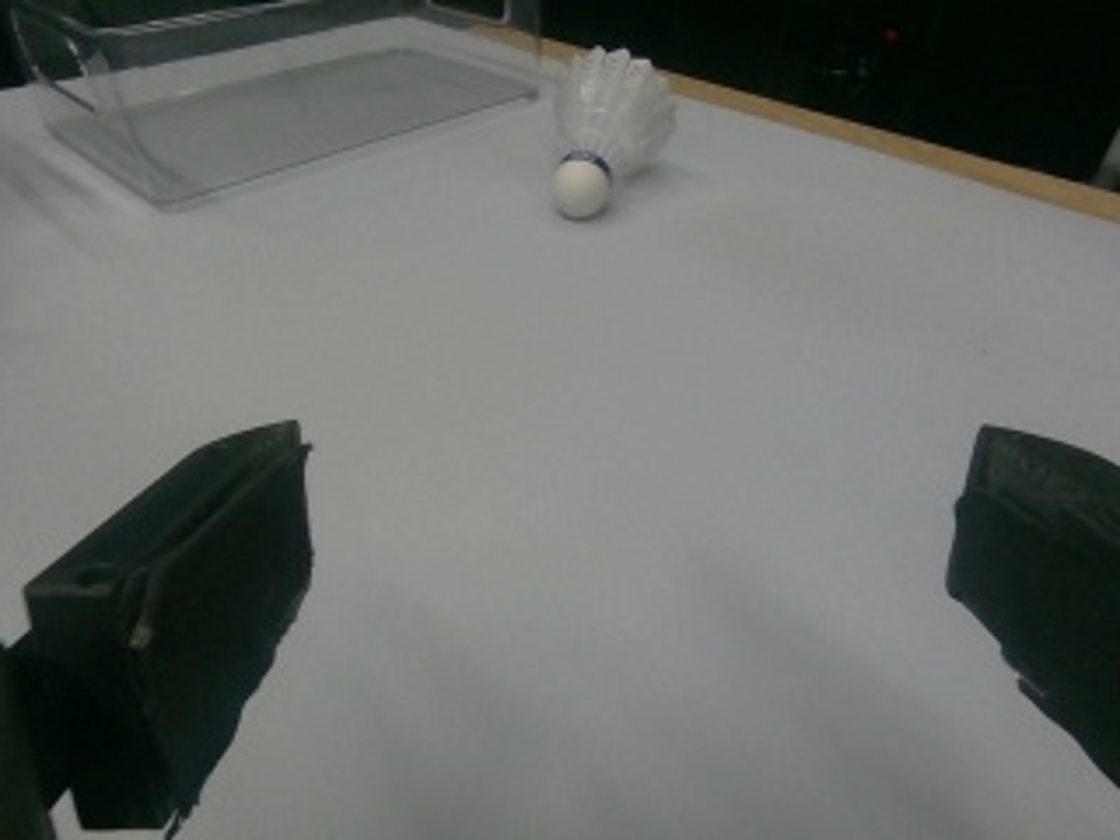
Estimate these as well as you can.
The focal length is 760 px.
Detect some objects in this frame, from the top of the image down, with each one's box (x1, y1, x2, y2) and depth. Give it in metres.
- clear plastic tray: [10, 0, 539, 206]; 0.437 m
- white shuttlecock: [553, 46, 676, 220]; 0.353 m

